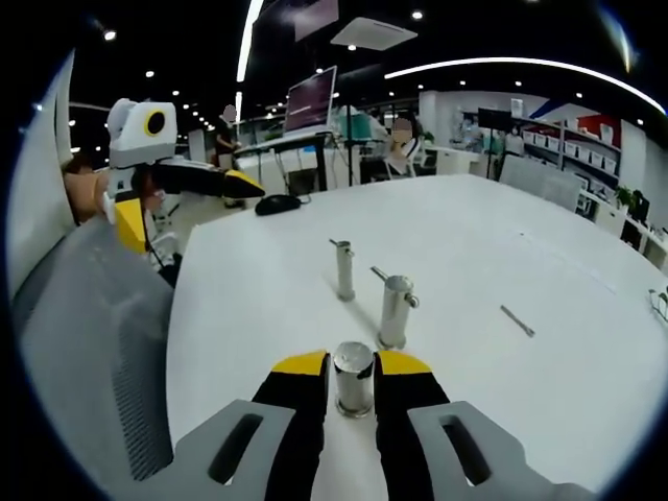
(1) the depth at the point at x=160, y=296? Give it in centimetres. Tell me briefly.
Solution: Seen from the camera, the point at x=160, y=296 lies at a depth of 21.7 cm.
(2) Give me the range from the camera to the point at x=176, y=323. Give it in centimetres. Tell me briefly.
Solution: From the viewpoint of this photo, the point at x=176, y=323 is 19.1 cm away.
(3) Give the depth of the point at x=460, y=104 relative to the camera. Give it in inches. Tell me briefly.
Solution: The point at x=460, y=104 has a depth from the camera of 161.8 in.
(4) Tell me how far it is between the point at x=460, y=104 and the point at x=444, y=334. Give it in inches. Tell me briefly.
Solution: As the crow flies, the point at x=460, y=104 to the point at x=444, y=334 is 245.5 in.
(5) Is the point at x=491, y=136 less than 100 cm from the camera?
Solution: no
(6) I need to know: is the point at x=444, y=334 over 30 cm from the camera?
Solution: no
